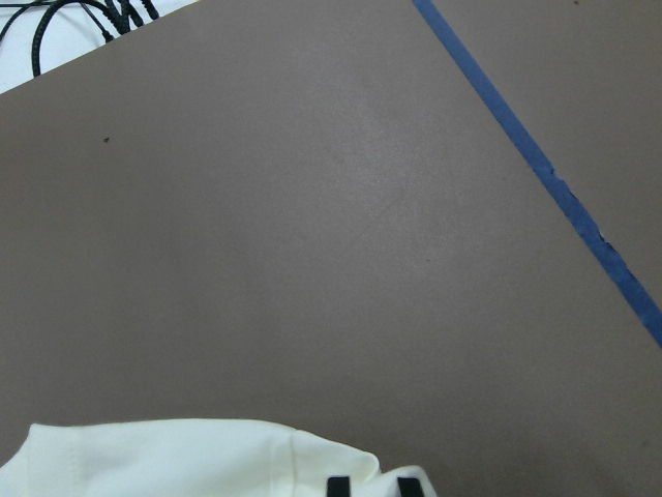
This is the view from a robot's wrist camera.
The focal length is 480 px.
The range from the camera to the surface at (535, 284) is 229 mm.
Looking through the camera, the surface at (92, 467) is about 230 mm away.
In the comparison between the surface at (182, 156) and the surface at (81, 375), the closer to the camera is the surface at (81, 375).
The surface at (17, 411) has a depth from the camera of 247 mm.
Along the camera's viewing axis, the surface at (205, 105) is 303 mm out.
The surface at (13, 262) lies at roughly 281 mm from the camera.
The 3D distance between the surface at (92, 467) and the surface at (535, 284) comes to 230 mm.
